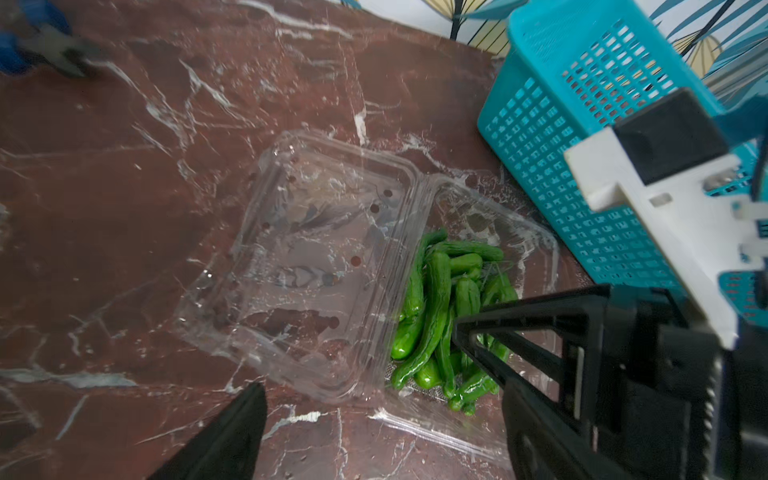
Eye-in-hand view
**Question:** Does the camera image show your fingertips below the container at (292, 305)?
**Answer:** Yes.

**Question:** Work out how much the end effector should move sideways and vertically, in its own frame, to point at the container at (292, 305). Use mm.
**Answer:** Left by 70 mm / down by 50 mm.

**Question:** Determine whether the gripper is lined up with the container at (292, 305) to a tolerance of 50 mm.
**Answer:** No.

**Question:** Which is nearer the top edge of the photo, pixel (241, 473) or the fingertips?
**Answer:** The fingertips.

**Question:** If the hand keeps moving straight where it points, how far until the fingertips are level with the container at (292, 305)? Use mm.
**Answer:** 102 mm.

